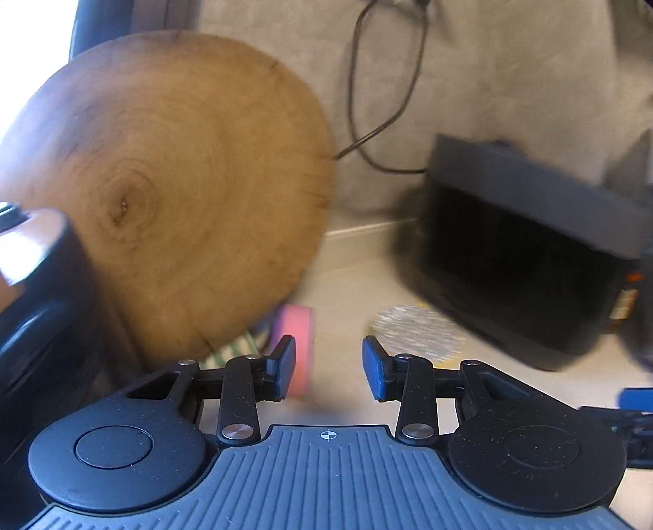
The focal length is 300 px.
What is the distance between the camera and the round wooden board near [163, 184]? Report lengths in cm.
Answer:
Relative to the camera, the round wooden board near [163, 184] sits at a depth of 22.4 cm.
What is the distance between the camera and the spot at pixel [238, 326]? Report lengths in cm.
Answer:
Relative to the camera, the spot at pixel [238, 326] sits at a depth of 27.0 cm.
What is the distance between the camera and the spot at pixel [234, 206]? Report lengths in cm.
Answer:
Relative to the camera, the spot at pixel [234, 206] sits at a depth of 25.1 cm.
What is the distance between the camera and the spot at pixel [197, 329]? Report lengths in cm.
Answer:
Relative to the camera, the spot at pixel [197, 329] sits at a depth of 25.6 cm.
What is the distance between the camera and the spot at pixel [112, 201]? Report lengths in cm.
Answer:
Relative to the camera, the spot at pixel [112, 201] sits at a depth of 20.4 cm.
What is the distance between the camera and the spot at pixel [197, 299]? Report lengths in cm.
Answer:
Relative to the camera, the spot at pixel [197, 299] sits at a depth of 25.2 cm.
